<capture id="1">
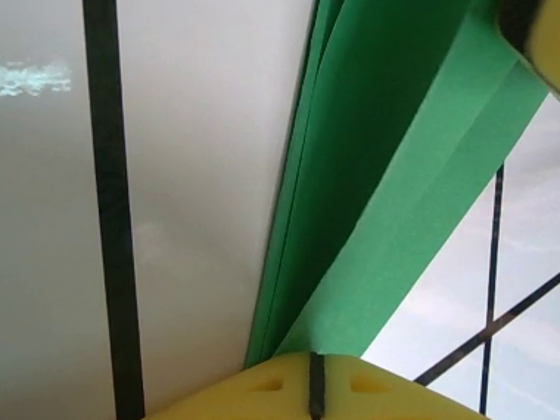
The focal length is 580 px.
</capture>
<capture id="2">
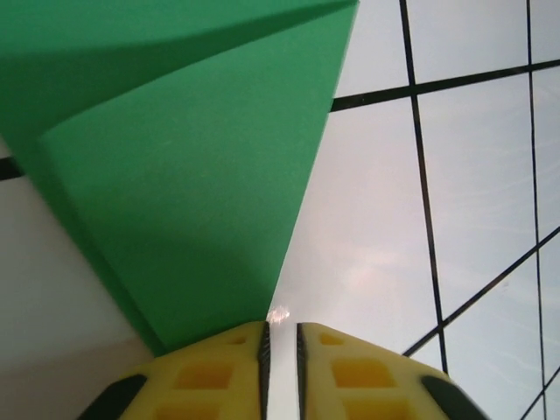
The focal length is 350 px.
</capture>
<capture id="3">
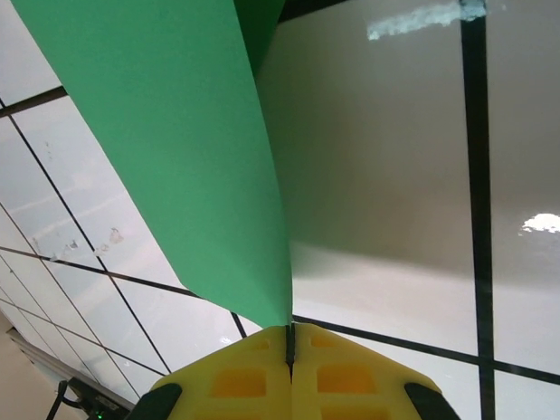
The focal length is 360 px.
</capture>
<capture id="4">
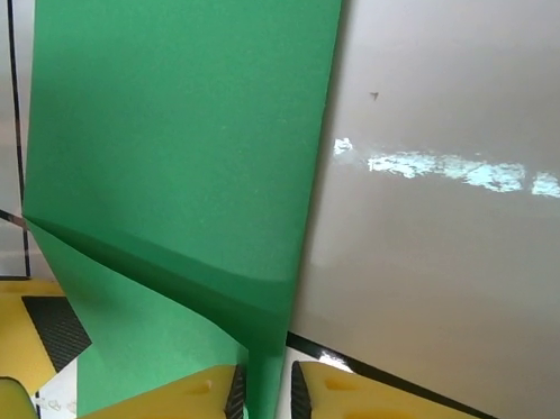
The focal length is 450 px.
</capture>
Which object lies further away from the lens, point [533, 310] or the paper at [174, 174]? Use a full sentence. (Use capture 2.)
Comparing the paper at [174, 174] and point [533, 310], the more distant object is point [533, 310].
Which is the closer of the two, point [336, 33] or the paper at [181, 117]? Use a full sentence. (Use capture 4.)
For point [336, 33] versus the paper at [181, 117], closer to the camera is point [336, 33].
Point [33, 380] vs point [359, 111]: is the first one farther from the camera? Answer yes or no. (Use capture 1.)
no
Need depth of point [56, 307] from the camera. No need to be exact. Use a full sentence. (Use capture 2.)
Point [56, 307] has a depth from the camera of 71mm.
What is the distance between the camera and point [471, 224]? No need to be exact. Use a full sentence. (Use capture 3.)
The distance from the camera to point [471, 224] comes out to 81mm.
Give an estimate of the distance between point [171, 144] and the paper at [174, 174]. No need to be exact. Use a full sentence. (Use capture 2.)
Point [171, 144] and the paper at [174, 174] sit about 7mm from each other.
